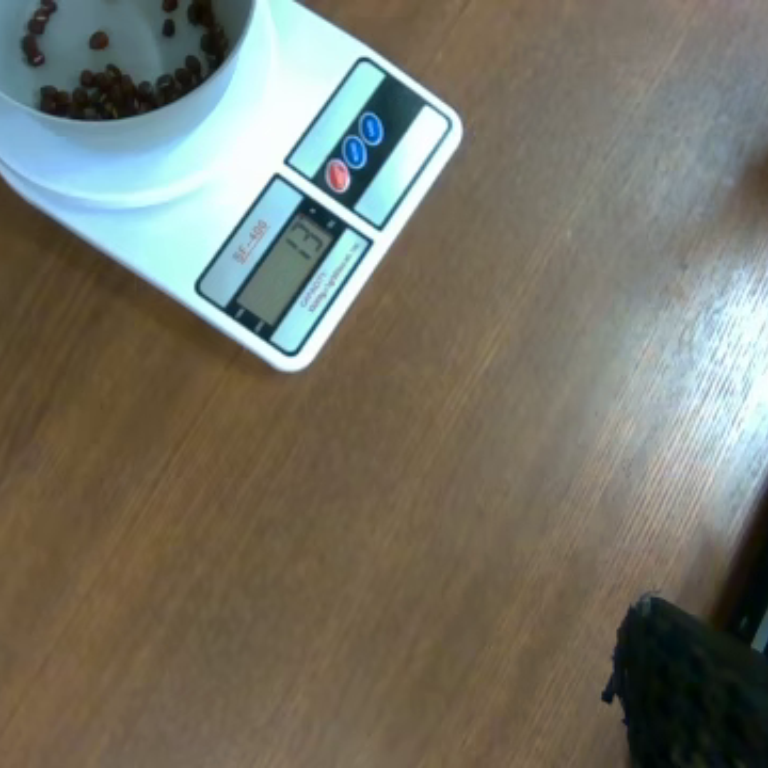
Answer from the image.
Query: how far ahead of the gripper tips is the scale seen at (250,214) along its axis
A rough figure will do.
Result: I'd say 25 cm.
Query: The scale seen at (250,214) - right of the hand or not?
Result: no
